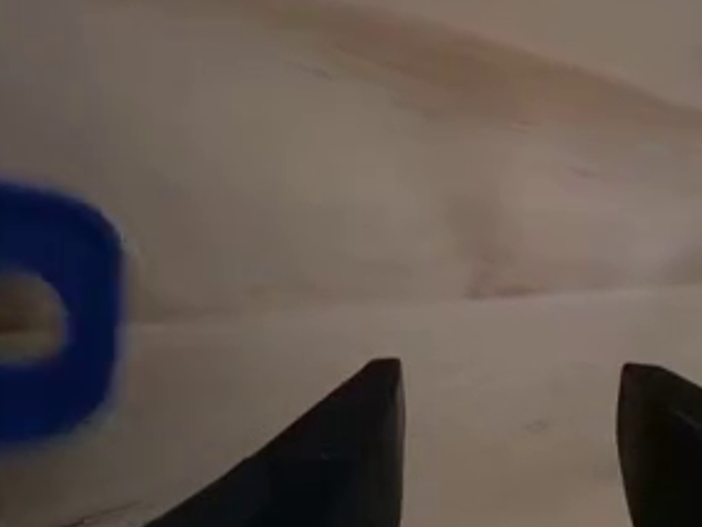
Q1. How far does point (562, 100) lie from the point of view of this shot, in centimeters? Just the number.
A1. 16.9

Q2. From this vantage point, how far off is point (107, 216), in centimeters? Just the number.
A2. 10.9

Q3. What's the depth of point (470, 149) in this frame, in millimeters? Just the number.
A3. 151

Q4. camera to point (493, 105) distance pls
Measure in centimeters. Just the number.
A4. 15.5

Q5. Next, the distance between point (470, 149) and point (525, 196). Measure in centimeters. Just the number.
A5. 1.8

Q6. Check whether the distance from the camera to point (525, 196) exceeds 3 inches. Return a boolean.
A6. True

